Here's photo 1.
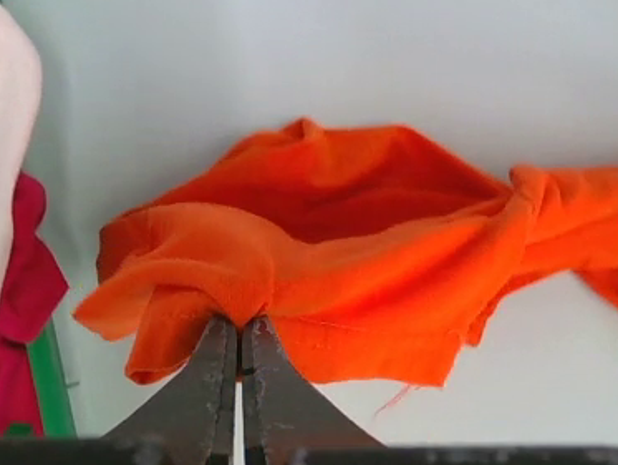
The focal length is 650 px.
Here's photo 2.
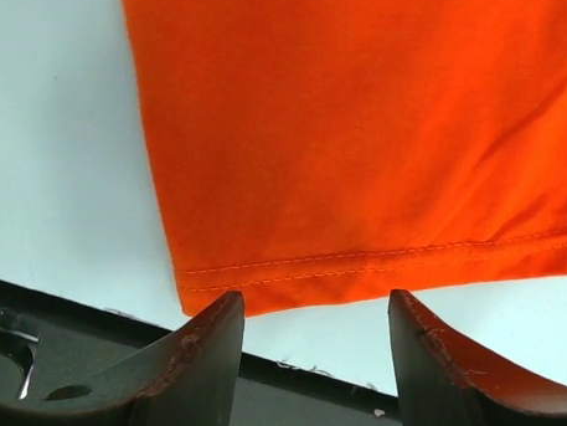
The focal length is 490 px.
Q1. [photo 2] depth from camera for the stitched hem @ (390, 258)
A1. about 0.170 metres

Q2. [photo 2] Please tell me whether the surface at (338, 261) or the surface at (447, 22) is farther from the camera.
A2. the surface at (338, 261)

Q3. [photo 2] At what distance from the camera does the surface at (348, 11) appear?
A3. about 0.141 metres

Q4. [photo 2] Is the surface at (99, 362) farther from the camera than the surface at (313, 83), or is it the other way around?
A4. the surface at (99, 362)

